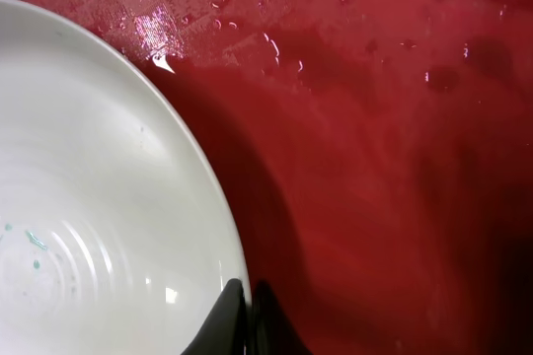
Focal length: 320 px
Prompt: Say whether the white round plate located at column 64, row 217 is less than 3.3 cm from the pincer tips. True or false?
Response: false

